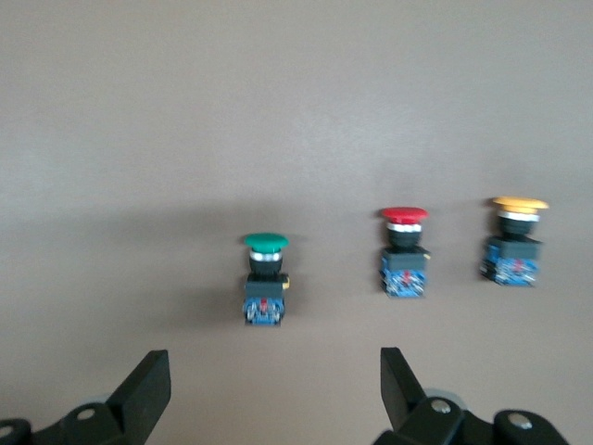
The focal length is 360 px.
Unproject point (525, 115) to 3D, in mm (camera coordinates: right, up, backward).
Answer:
(206, 99, -322)

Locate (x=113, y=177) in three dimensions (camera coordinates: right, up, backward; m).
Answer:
(-0.167, 0.042, -0.321)

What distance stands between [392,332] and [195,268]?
0.648 feet

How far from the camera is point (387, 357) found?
0.137 m

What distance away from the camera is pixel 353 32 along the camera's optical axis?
1.016 feet

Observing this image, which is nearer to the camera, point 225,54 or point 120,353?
point 225,54

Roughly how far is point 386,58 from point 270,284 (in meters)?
0.222

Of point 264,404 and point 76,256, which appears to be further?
point 264,404

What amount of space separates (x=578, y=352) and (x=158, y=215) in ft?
1.403

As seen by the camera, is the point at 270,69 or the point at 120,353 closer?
the point at 270,69

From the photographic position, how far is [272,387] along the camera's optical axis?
0.349 meters

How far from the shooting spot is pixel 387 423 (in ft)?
1.171

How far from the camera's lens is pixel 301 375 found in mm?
348

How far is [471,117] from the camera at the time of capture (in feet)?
1.054

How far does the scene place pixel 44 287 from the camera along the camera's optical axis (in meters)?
0.332

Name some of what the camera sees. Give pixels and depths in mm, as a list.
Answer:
- red button (404,261): 308 mm
- green button (266,291): 311 mm

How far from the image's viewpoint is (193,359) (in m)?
0.344

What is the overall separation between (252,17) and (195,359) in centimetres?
31.6
